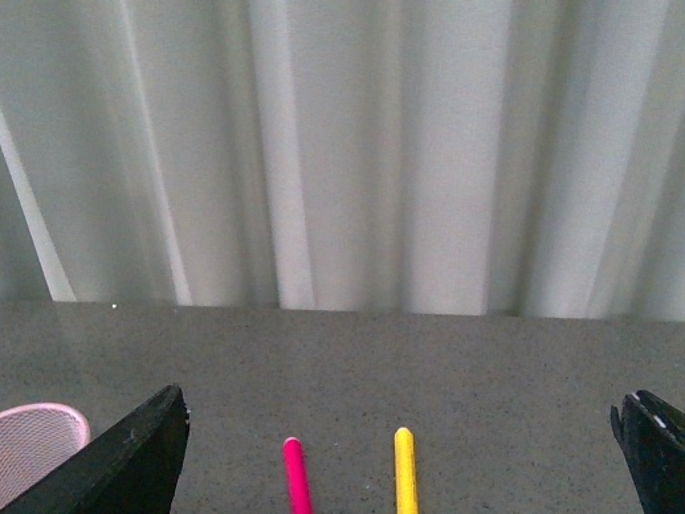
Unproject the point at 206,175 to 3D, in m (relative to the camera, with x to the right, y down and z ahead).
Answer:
(-0.151, -0.090, 0.592)

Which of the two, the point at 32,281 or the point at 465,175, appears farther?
the point at 32,281

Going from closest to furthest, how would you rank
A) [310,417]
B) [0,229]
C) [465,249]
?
[310,417], [465,249], [0,229]

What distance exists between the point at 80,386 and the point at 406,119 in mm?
434

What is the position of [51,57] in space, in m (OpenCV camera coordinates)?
(-0.298, -0.204, 0.552)

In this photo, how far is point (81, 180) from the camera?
61.6 centimetres

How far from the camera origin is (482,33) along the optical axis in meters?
0.492

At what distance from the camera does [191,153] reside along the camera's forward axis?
0.574 metres

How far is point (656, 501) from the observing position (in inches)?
3.34

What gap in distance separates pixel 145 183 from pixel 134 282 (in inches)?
5.73

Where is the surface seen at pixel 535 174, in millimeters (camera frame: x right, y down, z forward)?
(214, -91, 583)

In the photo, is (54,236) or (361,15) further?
(54,236)

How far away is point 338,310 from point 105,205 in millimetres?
309

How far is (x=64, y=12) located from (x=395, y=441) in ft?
1.725

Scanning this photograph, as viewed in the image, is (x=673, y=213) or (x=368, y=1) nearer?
(x=368, y=1)

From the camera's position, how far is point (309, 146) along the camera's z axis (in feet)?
1.788

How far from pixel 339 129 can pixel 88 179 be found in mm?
303

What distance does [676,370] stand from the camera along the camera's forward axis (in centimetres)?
53.8

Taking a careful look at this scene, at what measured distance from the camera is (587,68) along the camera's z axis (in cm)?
51.7

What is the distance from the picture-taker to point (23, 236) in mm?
671

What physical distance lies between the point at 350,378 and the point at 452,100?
0.297m

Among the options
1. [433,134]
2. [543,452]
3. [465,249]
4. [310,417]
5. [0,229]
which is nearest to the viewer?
[543,452]

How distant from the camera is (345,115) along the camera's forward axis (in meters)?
0.543
